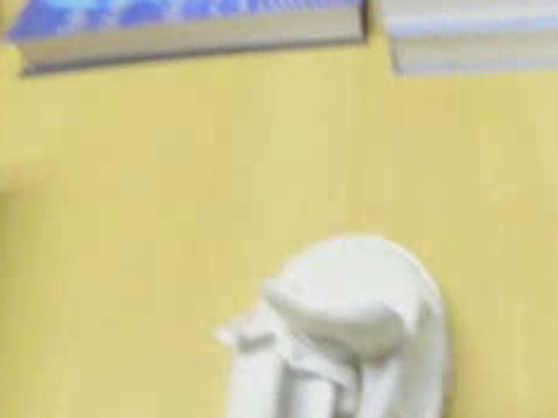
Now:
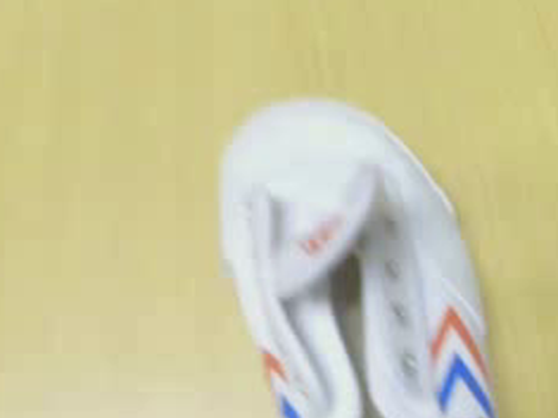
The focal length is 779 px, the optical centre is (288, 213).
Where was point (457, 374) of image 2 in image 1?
out of view
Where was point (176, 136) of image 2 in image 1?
[531, 310]
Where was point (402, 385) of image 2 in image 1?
out of view
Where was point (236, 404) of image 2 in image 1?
out of view
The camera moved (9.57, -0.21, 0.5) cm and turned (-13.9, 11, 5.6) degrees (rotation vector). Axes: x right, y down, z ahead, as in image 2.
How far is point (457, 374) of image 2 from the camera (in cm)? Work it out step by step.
Same point in image 1: out of view, so can't triangulate
Depth by eye ≈ 26.0 cm
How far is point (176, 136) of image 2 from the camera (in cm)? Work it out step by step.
Same point in image 1: (531, 310)
Lens distortion: too large to triangulate
Depth by eye ≈ 35.7 cm
